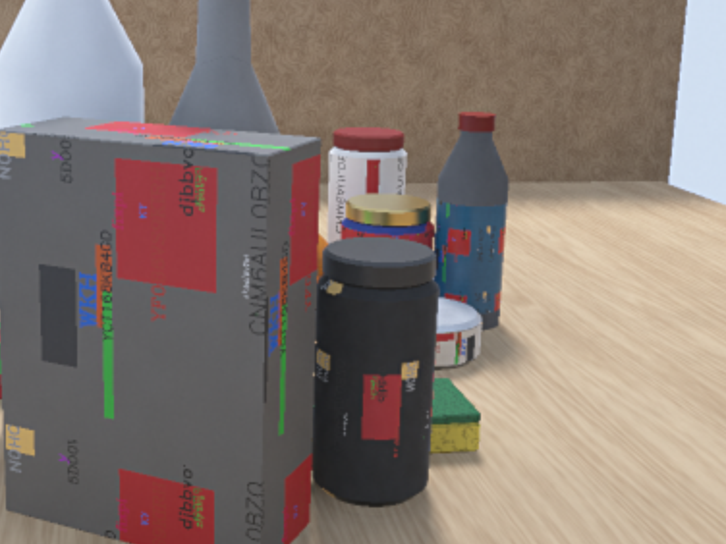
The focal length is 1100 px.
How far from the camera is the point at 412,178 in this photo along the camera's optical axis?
5.176 feet

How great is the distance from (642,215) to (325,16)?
49.0 cm

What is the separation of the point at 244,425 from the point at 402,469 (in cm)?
12.4

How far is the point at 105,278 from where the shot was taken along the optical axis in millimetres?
530

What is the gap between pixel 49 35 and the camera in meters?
0.60

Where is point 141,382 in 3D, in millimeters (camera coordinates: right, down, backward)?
(-109, 55, -537)

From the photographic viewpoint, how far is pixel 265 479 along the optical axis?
52.9 centimetres

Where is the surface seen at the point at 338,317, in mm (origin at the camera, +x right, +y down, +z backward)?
(-13, 24, -591)

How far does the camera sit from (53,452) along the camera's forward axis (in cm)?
56.7

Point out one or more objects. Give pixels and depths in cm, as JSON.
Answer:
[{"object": "jar", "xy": [373, 371], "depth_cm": 59.2}, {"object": "bottle", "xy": [472, 220], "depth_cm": 90.8}]

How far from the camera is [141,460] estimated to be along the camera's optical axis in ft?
1.80

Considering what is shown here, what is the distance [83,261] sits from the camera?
0.53 meters

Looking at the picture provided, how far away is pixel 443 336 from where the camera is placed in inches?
32.56
